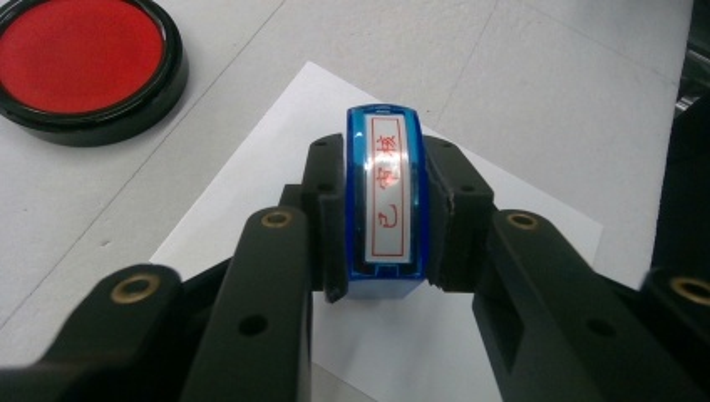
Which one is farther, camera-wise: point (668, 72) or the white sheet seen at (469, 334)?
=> point (668, 72)
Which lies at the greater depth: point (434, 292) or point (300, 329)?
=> I think point (434, 292).
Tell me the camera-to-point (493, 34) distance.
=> Estimated at 18.4 cm.
